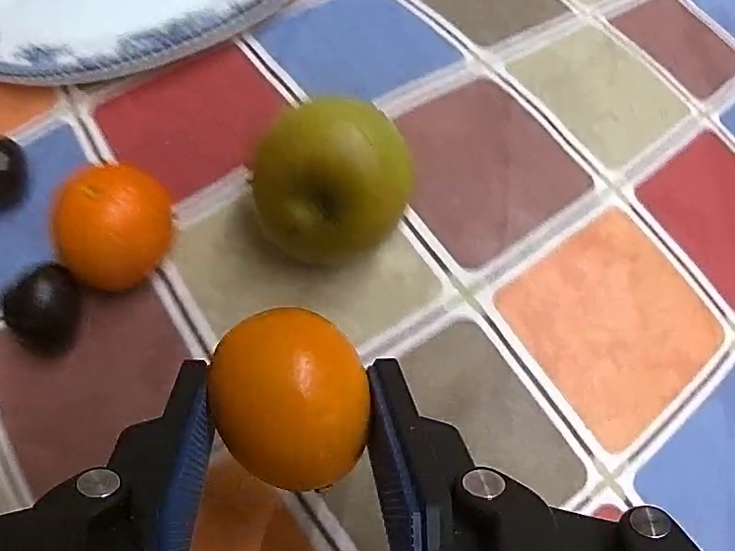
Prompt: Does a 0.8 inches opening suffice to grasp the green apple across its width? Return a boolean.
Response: false

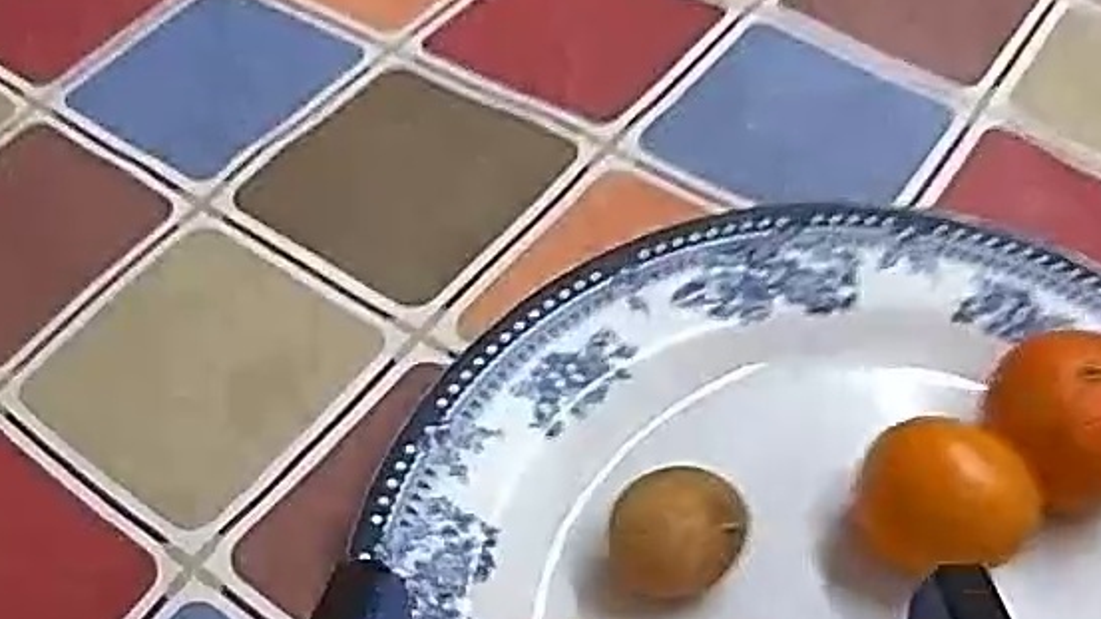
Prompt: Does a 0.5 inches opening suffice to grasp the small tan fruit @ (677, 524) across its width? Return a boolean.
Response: false

